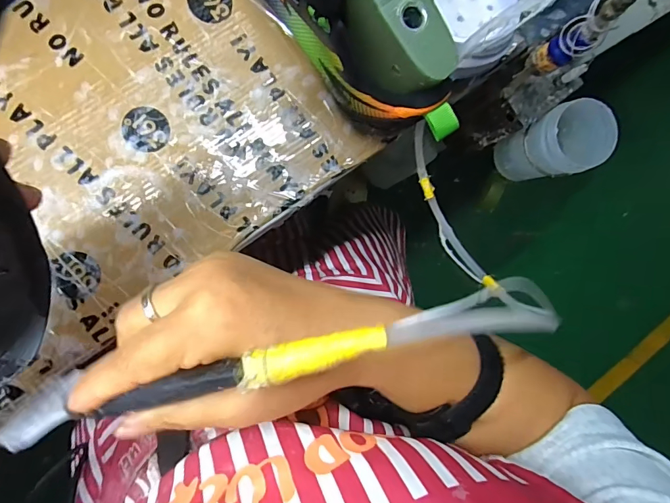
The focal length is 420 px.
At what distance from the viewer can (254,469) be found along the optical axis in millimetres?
195

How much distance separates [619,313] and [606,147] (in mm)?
1449

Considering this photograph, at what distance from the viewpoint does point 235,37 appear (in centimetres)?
32.9

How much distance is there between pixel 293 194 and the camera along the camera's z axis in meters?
0.334

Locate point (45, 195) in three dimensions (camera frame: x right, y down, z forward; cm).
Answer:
(-21.0, -4.0, 30.5)

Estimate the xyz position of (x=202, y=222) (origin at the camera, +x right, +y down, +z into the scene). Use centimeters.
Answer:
(-10.1, -2.2, 32.2)

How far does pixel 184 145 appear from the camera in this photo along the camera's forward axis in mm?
321

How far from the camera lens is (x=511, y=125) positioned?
1.512 feet

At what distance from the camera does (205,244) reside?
0.321 meters

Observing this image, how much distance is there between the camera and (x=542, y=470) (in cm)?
23.4

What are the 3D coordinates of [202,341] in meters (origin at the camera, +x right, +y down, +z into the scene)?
(-0.048, 0.032, 0.151)

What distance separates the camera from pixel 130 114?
0.315 metres

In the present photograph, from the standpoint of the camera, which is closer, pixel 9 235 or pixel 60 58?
pixel 9 235

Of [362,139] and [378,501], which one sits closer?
[378,501]

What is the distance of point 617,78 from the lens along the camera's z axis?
130.9 cm

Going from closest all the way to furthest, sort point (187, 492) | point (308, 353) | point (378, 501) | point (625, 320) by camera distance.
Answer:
point (308, 353), point (378, 501), point (187, 492), point (625, 320)

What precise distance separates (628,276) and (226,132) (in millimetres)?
1784

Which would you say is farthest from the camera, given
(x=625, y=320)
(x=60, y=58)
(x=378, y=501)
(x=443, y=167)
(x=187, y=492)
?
(x=625, y=320)

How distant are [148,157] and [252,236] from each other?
97 millimetres

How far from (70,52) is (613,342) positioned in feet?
6.182

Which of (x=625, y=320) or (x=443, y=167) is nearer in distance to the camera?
(x=443, y=167)

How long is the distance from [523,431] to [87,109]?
0.367 m

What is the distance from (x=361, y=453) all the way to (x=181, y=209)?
0.719 ft
